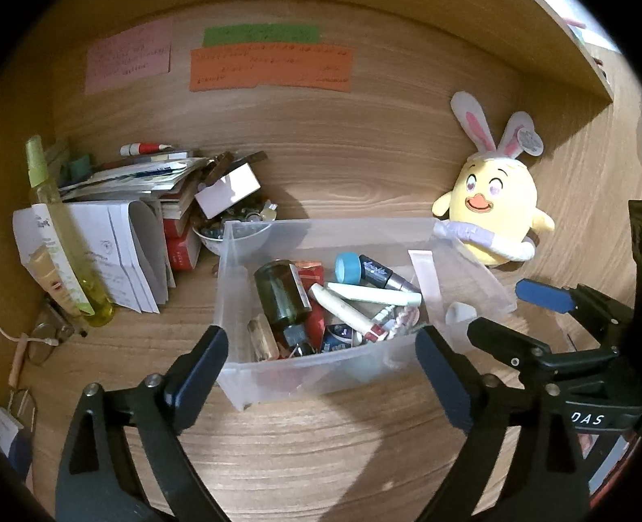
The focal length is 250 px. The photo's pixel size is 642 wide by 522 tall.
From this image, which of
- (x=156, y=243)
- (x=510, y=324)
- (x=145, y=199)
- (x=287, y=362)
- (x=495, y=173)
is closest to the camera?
(x=287, y=362)

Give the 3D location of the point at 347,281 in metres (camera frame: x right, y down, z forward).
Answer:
(0.028, 0.022, 0.270)

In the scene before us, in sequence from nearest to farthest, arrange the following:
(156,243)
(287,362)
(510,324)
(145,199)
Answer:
(287,362), (145,199), (156,243), (510,324)

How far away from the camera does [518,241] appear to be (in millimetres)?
276

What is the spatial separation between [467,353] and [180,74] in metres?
0.48

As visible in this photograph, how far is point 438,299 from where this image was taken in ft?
0.83

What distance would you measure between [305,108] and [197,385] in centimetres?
32.3

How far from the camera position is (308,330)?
8.70 inches

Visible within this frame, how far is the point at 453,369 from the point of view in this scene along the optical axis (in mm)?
74

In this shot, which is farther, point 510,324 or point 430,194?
point 430,194

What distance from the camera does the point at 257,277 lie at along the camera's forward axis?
21.8 cm

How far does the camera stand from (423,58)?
25.0 centimetres

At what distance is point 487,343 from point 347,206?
1.015 ft

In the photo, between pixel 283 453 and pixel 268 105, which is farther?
pixel 268 105

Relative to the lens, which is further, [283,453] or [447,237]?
[447,237]

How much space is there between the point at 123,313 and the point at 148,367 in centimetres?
8.7

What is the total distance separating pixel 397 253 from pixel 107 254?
1.117 feet

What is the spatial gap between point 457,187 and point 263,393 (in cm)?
38.9

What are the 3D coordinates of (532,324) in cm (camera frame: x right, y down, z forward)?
(30.3, 9.1, 25.3)

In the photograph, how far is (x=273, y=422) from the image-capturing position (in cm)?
16.5

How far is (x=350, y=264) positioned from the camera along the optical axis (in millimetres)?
269

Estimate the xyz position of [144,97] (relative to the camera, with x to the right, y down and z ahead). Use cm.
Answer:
(-23.4, -21.6, 21.4)

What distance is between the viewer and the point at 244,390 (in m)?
0.15
